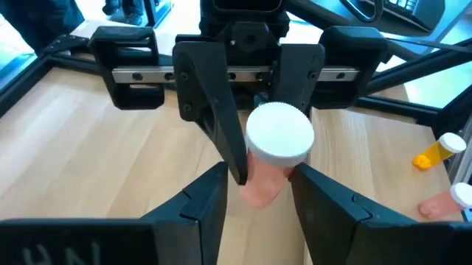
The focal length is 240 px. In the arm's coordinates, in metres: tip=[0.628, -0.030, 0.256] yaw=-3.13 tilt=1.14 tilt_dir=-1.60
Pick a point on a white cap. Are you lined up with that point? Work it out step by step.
White cap: pixel (279, 127)
Where the gripper would land if it went straight down: (260, 175)
Gap right in the image ≈ 0.004 m
Gap up in the image ≈ 0.005 m
Image right, in the arm's axes = (cos(yaw), sin(yaw)) = (cos(-3.13), sin(-3.13)) = (-1.000, -0.012)
Image up, in the arm's axes = (-sin(yaw), cos(yaw)) = (0.012, -1.000)
Move = gap right · image right + gap up · image up = 0.004 · (-1.000, -0.012) + 0.005 · (0.012, -1.000) = (-0.004, -0.005) m
Target = tip + move = (0.628, -0.030) + (-0.004, -0.005) = (0.624, -0.035) m
Length of the move = √((-0.004)² + (-0.005)²) = 0.006 m
Lined up (within 0.02 m)? 0.006 < 0.02, so yes
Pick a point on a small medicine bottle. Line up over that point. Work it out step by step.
Small medicine bottle: pixel (450, 146)
Where the gripper would land if it went straight down: (260, 175)
Gap right in the image ≈ 0.265 m
Gap up in the image ≈ 0.135 m
Image right, in the arm's axes = (cos(yaw), sin(yaw)) = (cos(-3.13), sin(-3.13)) = (-1.000, -0.012)
Image up, in the arm's axes = (-sin(yaw), cos(yaw)) = (0.012, -1.000)
Move = gap right · image right + gap up · image up = 0.265 · (-1.000, -0.012) + 0.135 · (0.012, -1.000) = (-0.263, -0.138) m
Target = tip + move = (0.628, -0.030) + (-0.263, -0.138) = (0.365, -0.168) m
Length of the move = √((-0.263)² + (-0.138)²) = 0.297 m
Lined up to begin with (within 0.02 m)? 0.297 ≥ 0.02, so no
